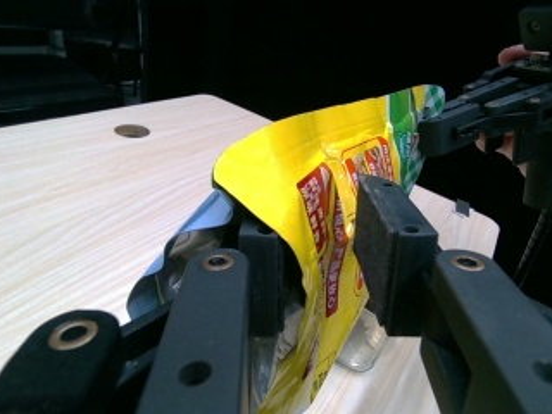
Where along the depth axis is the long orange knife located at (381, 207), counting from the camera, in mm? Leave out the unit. not in the image
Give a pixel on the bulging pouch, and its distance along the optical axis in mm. (321, 173), 113 mm
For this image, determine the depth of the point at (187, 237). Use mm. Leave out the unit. 90
